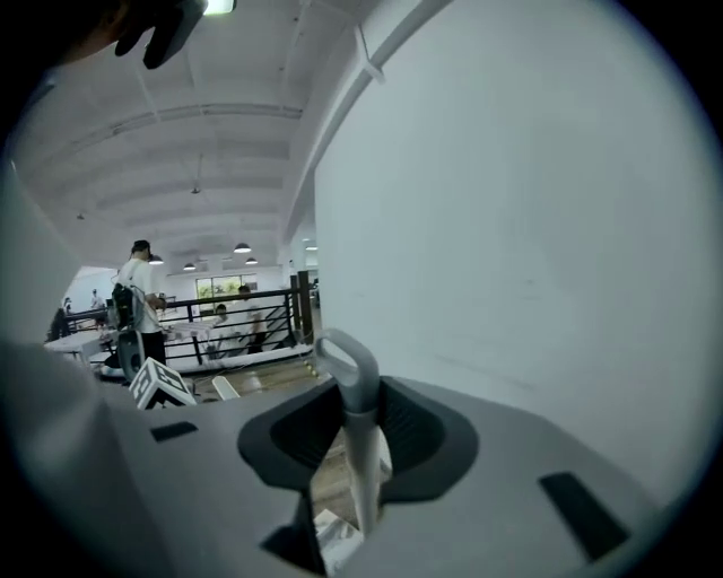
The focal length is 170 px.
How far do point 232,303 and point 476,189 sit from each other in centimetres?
271.9

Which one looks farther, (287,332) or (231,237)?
(231,237)

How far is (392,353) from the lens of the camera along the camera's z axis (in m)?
0.628

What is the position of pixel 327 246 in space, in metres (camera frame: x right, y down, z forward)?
(-0.250, -0.309, 1.151)

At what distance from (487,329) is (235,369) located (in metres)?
2.782

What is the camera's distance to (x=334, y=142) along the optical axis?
3.006ft

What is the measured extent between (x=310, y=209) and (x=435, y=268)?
2298mm

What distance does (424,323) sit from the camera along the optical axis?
0.486 m

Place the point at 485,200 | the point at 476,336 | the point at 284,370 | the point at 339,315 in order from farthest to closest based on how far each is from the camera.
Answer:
the point at 284,370 → the point at 339,315 → the point at 476,336 → the point at 485,200

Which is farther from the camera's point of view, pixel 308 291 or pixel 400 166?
pixel 308 291

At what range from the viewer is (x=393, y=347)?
621 millimetres

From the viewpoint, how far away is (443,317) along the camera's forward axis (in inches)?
16.77

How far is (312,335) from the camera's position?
8.440ft

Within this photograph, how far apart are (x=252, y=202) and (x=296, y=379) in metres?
4.471

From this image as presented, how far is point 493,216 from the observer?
0.286m

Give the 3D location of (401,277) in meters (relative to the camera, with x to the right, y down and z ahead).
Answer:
(0.127, -0.045, 0.551)

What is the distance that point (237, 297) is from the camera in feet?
6.651

